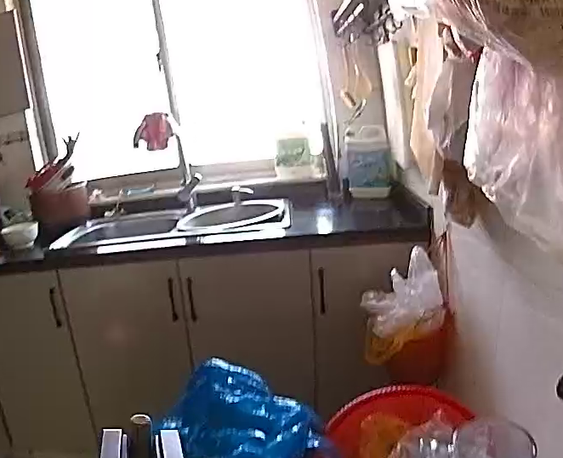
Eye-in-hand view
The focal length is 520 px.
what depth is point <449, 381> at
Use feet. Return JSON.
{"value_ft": 4.0}
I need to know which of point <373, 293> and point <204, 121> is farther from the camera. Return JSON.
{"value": "point <204, 121>"}
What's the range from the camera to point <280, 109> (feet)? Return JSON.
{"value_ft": 6.4}
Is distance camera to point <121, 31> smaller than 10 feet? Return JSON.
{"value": true}
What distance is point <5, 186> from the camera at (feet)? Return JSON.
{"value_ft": 6.2}
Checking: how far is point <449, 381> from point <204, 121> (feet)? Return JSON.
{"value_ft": 4.2}
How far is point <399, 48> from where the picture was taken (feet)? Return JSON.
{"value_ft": 4.5}
